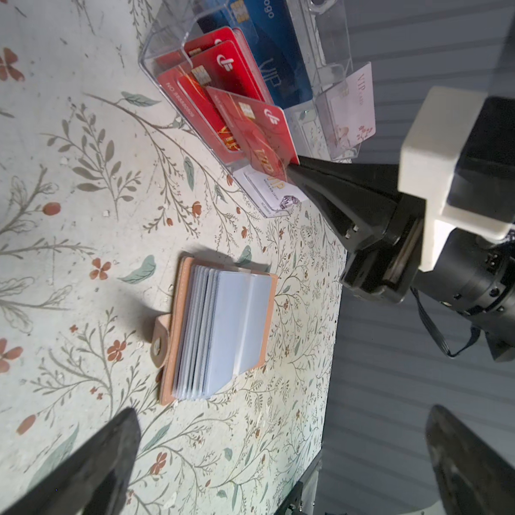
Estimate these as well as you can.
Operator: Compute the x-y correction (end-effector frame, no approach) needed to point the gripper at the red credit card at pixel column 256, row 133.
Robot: Move 1.4 centimeters to the left and 7.0 centimeters up to align with the red credit card at pixel column 256, row 133.
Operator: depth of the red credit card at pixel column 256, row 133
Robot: 20.0 centimeters or so.
